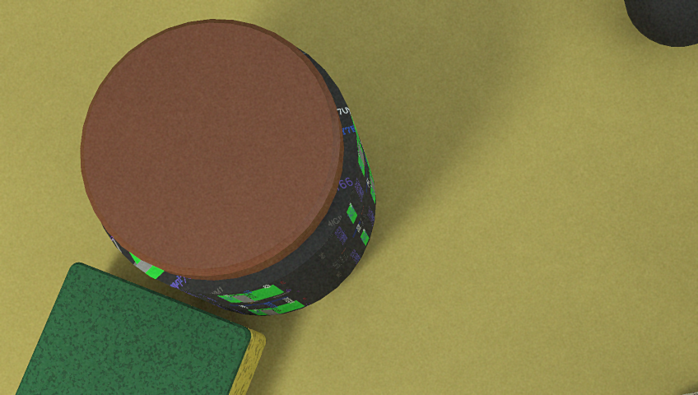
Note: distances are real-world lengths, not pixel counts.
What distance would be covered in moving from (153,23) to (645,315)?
0.775ft

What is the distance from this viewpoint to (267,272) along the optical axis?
333 mm

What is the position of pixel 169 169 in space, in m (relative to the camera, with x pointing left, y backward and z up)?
(0.056, -0.326, 0.009)

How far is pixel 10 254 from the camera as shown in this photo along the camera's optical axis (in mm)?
437

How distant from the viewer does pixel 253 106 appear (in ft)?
1.07

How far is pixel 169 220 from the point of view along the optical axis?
12.69 inches

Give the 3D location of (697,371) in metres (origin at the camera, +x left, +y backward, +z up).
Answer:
(-0.133, -0.400, -0.066)

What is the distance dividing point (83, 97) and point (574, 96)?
0.21 m

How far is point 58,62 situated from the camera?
0.45 metres

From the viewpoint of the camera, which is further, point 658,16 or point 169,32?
point 658,16

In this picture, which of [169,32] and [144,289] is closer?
[169,32]

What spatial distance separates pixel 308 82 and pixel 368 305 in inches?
4.81

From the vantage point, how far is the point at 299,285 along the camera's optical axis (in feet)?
1.19

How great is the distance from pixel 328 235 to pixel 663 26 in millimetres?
159

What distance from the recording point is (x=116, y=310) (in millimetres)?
389

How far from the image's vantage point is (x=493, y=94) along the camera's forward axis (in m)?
0.43

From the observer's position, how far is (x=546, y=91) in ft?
1.40

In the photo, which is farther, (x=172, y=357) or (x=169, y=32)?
(x=172, y=357)

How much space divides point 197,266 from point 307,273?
4.8 centimetres

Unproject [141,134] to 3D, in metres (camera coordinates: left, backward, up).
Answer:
(0.065, -0.329, 0.020)

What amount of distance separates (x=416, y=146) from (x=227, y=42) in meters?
0.12
